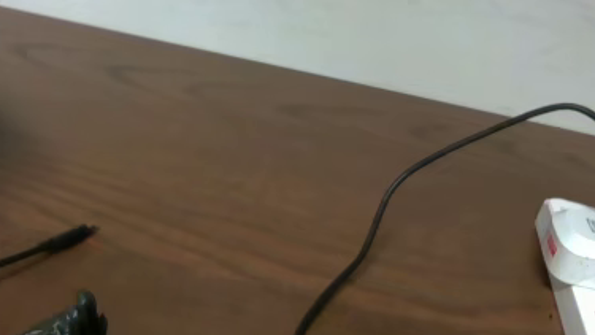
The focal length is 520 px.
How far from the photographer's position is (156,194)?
0.400 metres

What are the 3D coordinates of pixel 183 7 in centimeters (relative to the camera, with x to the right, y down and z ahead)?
(-13.3, -19.0, 62.2)

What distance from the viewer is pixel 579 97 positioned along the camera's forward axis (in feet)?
1.824

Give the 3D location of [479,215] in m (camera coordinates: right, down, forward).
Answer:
(0.152, 0.040, 0.416)

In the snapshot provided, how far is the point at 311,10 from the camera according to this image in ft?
1.915

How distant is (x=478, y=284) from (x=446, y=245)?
0.136 feet

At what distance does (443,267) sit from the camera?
35.8 cm

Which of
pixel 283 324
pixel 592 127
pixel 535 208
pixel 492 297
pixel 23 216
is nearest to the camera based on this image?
pixel 283 324

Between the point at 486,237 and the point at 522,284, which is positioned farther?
the point at 486,237

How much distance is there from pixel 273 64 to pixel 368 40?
0.121 meters

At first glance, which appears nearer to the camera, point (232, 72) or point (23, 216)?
point (23, 216)

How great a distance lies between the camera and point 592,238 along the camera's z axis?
0.310 m

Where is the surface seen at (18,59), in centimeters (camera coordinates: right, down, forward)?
(-29.3, -11.5, 57.3)

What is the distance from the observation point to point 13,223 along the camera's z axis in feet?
1.182

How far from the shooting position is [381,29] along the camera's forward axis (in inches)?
22.64

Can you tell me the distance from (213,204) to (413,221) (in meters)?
0.154

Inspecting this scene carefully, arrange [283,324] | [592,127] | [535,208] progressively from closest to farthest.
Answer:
1. [283,324]
2. [535,208]
3. [592,127]

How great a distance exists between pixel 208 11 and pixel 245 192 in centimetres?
29.6

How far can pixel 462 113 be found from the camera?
22.75 inches

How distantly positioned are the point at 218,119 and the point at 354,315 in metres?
0.258

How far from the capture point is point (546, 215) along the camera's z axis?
0.374 meters

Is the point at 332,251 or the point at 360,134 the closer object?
the point at 332,251

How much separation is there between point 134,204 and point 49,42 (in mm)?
331
